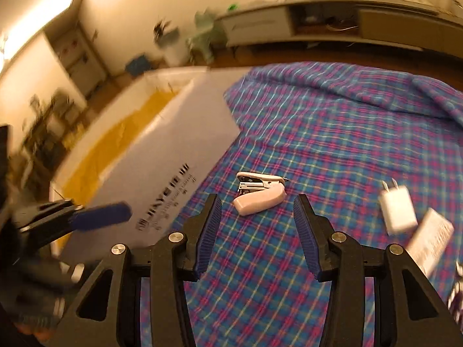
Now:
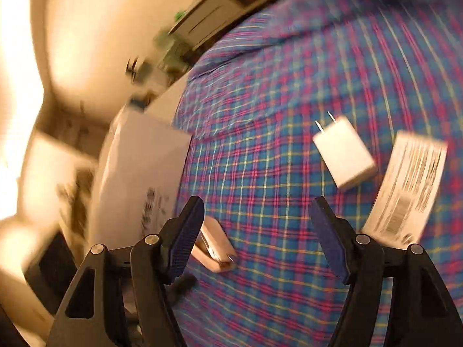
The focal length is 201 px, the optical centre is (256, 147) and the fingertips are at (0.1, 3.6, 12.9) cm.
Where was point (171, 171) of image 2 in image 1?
[211, 155]
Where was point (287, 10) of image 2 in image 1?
[376, 81]
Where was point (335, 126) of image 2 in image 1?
[398, 191]
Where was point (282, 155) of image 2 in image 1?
[347, 193]
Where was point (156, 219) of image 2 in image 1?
[175, 195]
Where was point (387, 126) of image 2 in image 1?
[422, 202]
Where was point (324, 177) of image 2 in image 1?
[376, 221]
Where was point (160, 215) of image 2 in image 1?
[180, 193]
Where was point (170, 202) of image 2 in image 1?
[195, 184]
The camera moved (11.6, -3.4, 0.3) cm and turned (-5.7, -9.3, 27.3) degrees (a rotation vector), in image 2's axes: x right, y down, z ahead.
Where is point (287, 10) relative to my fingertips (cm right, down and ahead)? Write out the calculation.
Same point in image 1: (376, 81)
Lens distortion: too large to triangulate
Depth by eye ≈ 23.1 cm
Right of the camera ≈ 4.3 cm
Down from the camera ≈ -19.1 cm
From the fingertips = (right, down, depth) - fingertips = (4.3, -19.1, 23.1) - (0.1, 3.6, 12.9) = (4.2, -22.7, 10.2) cm
Between the fingers? no
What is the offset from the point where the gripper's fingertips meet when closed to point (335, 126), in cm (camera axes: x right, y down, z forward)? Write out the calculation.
Same point in image 1: (398, 191)
Lens distortion: too large to triangulate
Depth by eye ≈ 13.6 cm
Right of the camera ≈ 5.7 cm
Down from the camera ≈ -1.5 cm
From the fingertips = (right, down, depth) - fingertips = (5.7, -1.5, 13.6) - (0.1, 3.6, 12.9) = (5.6, -5.1, 0.7) cm
Between the fingers? no
